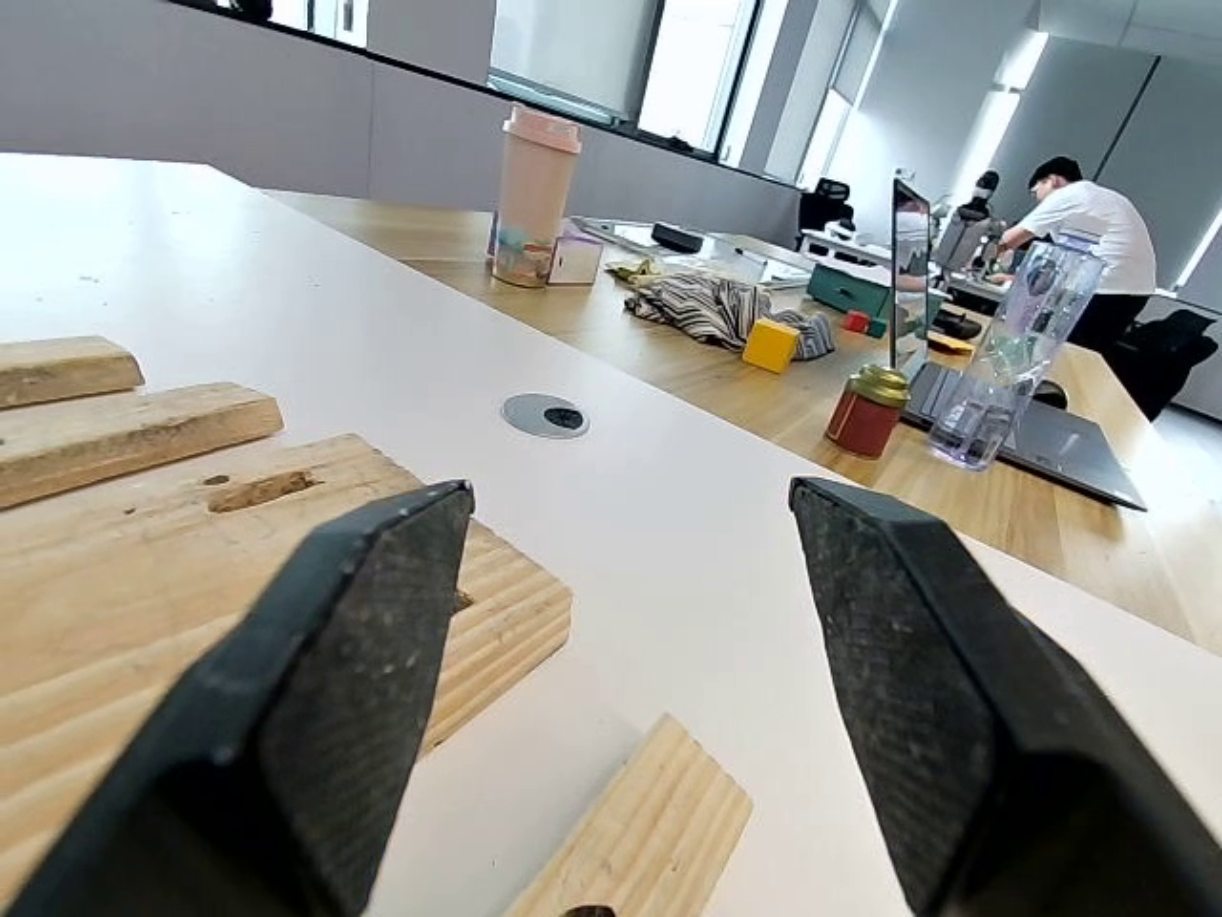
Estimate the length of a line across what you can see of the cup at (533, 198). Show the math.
Physical span ≈ 7.1 cm
Endpoints: (501, 190), (564, 206)
Span in the image = sqrt((564 - 501)^2 + (206 - 190)^2) = 65 px
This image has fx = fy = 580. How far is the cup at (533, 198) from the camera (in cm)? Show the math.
Distance from the camera = focal length * physical span / span in the image = 580 * 7.1 / 65 = 63.4 cm
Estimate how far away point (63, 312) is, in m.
0.350
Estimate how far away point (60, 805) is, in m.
0.115
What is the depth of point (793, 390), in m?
0.586
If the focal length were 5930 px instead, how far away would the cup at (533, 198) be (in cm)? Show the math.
Distance from the camera = focal length * physical span / span in the image = 5930 * 7.1 / 65 = 647.7 cm
